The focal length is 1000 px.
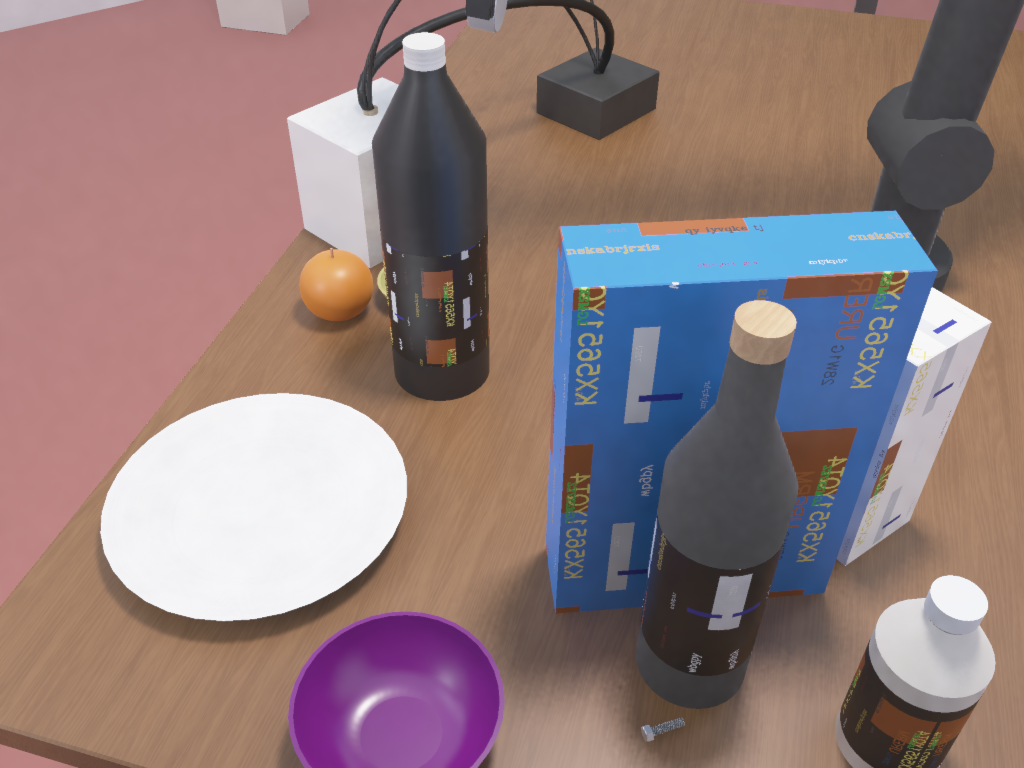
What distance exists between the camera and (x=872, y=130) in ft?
3.148

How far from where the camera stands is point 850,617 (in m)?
0.723

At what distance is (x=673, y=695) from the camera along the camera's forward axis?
0.665 m

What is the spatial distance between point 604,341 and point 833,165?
30.24 inches

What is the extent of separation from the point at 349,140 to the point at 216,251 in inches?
49.60

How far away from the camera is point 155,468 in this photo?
2.656 ft

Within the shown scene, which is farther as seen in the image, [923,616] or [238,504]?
[238,504]

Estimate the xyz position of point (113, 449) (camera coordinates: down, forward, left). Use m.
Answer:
(0.111, 1.697, 0.676)

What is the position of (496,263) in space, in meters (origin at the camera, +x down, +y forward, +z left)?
(-0.126, 1.049, 0.016)

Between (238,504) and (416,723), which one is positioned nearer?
(416,723)

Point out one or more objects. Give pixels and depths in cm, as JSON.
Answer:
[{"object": "bottle", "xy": [434, 228], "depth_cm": 77.0}, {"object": "plate", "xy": [253, 507], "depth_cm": 79.3}]

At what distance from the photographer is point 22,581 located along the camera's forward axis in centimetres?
74.4

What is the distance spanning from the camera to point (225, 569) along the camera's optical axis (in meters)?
0.747

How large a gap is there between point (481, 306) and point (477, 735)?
0.359 meters

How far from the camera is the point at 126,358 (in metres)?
1.873

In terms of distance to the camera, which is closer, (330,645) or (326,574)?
(330,645)

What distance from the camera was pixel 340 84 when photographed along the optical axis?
2731 mm

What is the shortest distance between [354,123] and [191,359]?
1006mm
